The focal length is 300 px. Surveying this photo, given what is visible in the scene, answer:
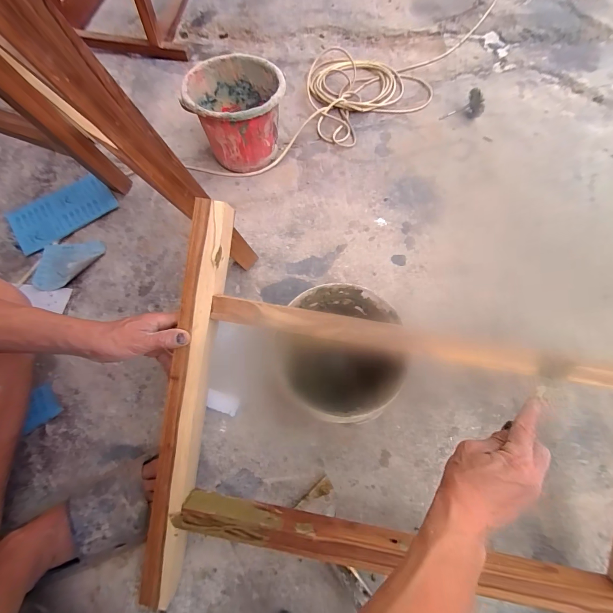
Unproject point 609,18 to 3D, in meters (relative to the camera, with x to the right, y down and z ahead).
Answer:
(1.251, -1.189, 1.220)

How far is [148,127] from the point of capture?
1.020 feet

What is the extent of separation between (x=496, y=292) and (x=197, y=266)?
2.022 feet

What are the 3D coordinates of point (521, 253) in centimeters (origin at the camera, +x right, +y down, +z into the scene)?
(50.3, -12.4, 69.2)

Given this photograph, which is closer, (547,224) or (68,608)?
(68,608)

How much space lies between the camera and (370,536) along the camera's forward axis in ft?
1.30

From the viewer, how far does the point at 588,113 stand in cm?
90.8

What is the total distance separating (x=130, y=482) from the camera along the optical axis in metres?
0.44

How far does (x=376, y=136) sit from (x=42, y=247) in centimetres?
89.4

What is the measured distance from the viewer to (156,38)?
3.253 ft

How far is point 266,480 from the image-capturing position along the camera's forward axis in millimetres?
489

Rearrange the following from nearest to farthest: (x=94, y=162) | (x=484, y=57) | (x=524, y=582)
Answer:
(x=524, y=582) → (x=94, y=162) → (x=484, y=57)

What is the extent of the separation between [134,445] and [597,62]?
5.946 feet

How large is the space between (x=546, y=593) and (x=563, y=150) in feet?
3.40

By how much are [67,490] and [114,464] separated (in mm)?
79

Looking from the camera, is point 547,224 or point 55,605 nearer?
point 55,605

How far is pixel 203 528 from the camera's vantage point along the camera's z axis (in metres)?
0.39

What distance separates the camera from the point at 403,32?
3.585ft

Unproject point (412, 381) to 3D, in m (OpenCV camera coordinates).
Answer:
(0.199, 0.142, 0.557)

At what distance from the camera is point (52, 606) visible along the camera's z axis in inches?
16.86

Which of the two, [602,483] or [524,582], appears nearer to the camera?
[524,582]

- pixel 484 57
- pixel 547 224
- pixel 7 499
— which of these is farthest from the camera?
pixel 484 57

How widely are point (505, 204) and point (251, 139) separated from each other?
658mm
